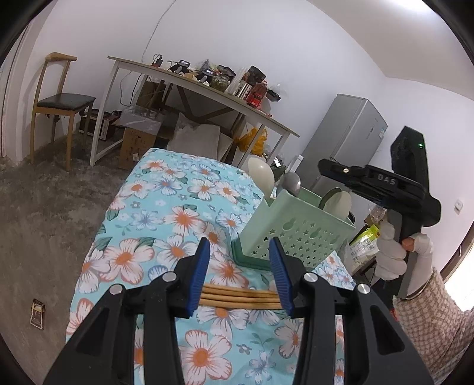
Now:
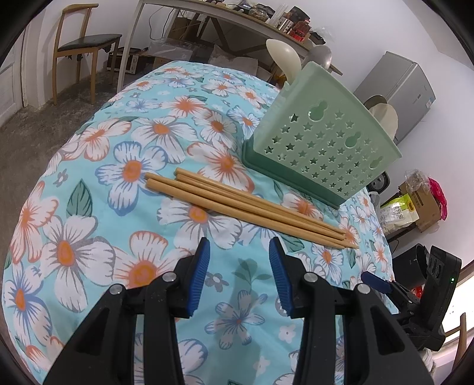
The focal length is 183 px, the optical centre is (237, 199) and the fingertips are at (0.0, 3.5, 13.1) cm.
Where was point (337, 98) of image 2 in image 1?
[303, 211]
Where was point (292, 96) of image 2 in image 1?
[270, 220]
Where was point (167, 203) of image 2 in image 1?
[200, 309]
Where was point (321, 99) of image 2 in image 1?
[291, 217]
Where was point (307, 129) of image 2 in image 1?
[281, 236]
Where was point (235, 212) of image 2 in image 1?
[242, 305]
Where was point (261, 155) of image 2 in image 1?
[249, 256]
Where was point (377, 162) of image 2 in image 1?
[335, 239]
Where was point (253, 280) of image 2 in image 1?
[263, 343]
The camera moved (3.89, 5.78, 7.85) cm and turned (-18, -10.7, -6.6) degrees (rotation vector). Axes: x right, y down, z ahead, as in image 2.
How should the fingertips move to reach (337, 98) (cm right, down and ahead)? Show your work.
Match in image 1: (303, 211)
Lens distortion: too large to triangulate
Depth ≈ 13.9 cm
Right of the camera ≈ 9.8 cm
Down from the camera ≈ -9.9 cm
From the fingertips = (right, down, depth) − fingertips = (9.8, -9.9, 13.9) − (0.0, 3.5, 13.1) = (9.8, -13.4, 0.8) cm
Between the fingers? no
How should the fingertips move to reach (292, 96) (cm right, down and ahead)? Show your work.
Match in image 1: (270, 220)
Lens distortion: too large to triangulate
Depth ≈ 15.1 cm
Right of the camera ≈ 5.4 cm
Down from the camera ≈ -9.9 cm
From the fingertips = (right, down, depth) − fingertips = (5.4, -9.9, 15.1) − (0.0, 3.5, 13.1) = (5.4, -13.4, 2.0) cm
Between the fingers? no
